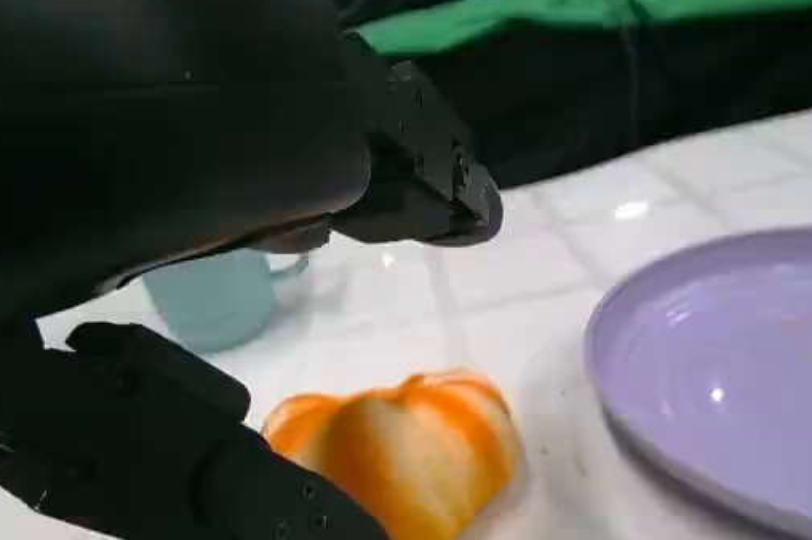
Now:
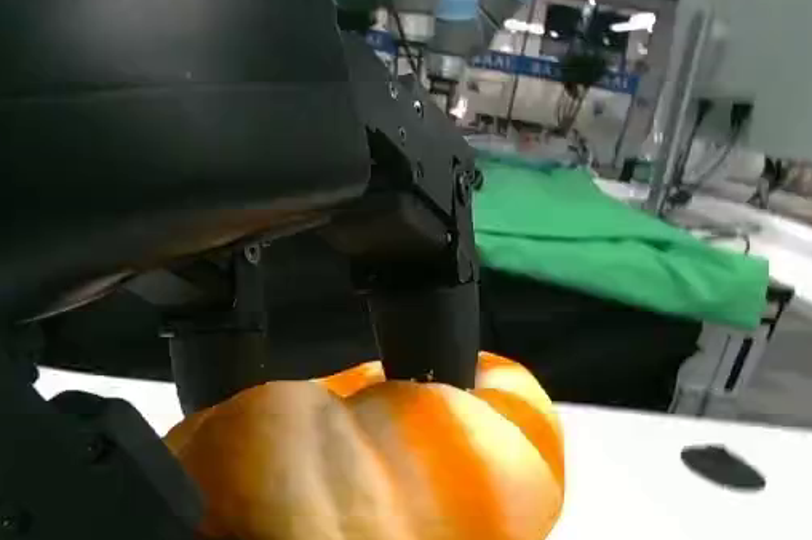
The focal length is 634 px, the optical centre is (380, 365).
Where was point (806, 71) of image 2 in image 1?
out of view
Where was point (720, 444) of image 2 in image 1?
out of view
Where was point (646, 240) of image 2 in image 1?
out of view
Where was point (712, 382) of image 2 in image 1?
out of view
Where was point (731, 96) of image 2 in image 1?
out of view
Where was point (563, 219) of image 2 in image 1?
out of view
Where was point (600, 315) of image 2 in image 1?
[790, 30]
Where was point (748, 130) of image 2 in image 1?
out of view
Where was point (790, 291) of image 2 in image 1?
out of view
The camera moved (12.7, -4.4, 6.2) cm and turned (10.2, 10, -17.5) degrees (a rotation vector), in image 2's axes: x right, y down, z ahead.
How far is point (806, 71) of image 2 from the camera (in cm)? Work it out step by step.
In image 1: out of view, so can't triangulate
Estimated depth ≈ 91.3 cm
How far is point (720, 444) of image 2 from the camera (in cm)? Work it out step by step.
In image 1: out of view, so can't triangulate
Estimated depth ≈ 49.3 cm
